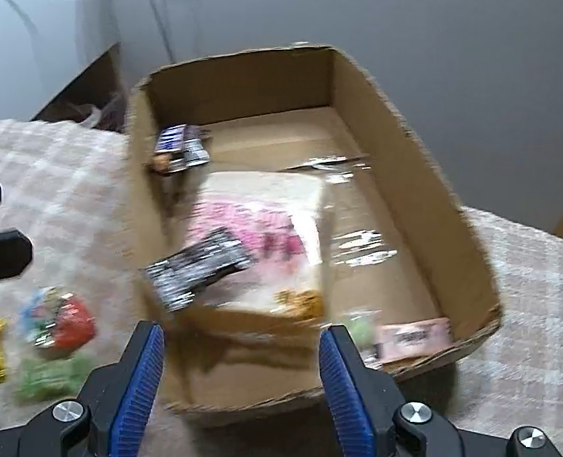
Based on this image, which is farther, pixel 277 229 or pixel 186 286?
pixel 277 229

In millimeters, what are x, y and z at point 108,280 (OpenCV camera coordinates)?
(-111, 34, 246)

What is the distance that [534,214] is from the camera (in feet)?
2.280

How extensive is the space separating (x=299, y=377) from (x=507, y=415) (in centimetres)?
12.7

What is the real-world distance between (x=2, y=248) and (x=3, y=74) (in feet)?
1.795

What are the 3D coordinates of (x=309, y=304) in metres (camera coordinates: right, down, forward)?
(0.013, 0.035, 0.191)

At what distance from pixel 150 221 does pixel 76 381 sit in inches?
4.13

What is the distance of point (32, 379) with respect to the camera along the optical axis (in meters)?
0.199

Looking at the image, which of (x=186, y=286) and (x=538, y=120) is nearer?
(x=186, y=286)

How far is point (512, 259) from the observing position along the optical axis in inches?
10.08

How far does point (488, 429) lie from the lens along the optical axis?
18.8cm

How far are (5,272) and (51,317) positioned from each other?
120mm

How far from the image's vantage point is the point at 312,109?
13.58 inches

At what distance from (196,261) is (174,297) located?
21 millimetres

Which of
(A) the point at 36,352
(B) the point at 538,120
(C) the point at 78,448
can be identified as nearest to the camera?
(C) the point at 78,448

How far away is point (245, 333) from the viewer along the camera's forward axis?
0.644ft

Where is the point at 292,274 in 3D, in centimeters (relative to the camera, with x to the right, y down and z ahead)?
(0.6, 2.3, 20.3)

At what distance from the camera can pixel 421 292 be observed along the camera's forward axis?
0.235 metres

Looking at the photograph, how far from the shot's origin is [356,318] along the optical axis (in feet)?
0.745

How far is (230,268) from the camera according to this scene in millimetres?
192

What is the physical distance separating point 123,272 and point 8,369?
0.102 m

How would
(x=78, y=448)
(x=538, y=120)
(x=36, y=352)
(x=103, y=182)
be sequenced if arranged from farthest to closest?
1. (x=538, y=120)
2. (x=103, y=182)
3. (x=36, y=352)
4. (x=78, y=448)

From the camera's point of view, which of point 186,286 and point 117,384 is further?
point 186,286
